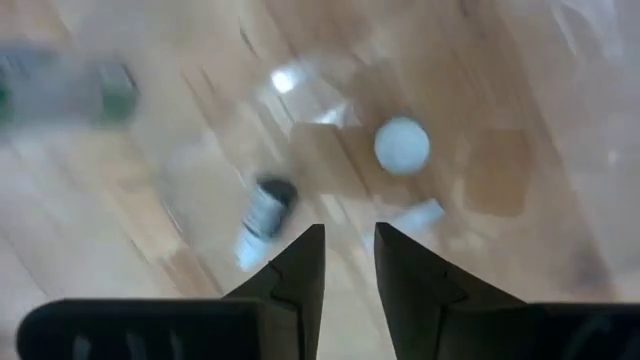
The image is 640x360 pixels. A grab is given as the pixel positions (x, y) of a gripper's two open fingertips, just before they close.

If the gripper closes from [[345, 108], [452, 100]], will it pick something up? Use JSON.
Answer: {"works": false, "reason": "slips"}

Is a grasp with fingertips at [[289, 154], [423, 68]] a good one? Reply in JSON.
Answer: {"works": false, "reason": "misses"}

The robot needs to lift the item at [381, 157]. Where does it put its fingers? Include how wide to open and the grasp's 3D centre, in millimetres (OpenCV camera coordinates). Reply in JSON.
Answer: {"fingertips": [[350, 151], [454, 138]], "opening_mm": 44, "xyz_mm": [34, -16, 139]}

